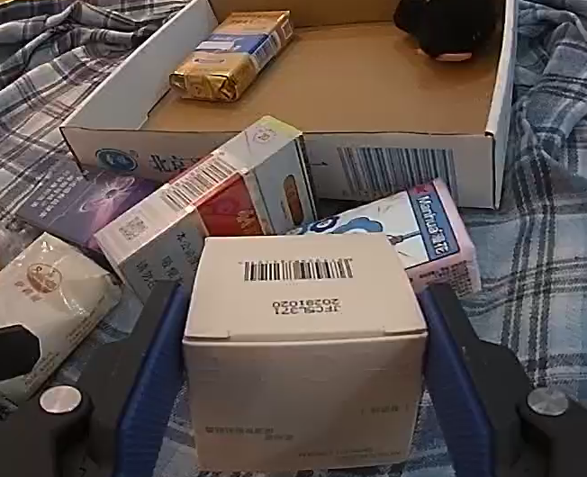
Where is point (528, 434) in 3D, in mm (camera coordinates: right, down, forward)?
(34, 30, 74)

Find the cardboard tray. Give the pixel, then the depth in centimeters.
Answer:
(501,127), 20.7 centimeters

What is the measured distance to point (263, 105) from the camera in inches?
12.93

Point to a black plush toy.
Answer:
(452, 10)

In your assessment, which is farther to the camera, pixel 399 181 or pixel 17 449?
pixel 399 181

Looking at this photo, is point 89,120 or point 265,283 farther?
point 89,120

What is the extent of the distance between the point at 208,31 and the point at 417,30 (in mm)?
173

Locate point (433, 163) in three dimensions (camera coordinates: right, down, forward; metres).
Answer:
(0.055, -0.029, 0.212)

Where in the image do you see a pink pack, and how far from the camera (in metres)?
(425, 234), 0.188 metres

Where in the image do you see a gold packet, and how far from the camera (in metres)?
(230, 64), 0.337 metres

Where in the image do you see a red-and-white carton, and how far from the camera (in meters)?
(208, 207), 0.198 meters

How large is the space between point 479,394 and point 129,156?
0.245 metres

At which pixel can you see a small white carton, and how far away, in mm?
(306, 344), 108 mm

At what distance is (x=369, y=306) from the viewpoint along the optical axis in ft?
0.379

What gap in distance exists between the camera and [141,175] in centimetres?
29.6

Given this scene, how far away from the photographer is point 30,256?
9.61 inches

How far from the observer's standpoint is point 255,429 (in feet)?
0.380

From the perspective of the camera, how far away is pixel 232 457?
11.9 centimetres

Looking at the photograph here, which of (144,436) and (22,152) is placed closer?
(144,436)

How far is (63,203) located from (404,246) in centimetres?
18.5

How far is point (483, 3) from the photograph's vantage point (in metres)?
0.281

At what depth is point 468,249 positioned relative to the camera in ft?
0.581

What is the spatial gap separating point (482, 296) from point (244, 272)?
0.106 meters
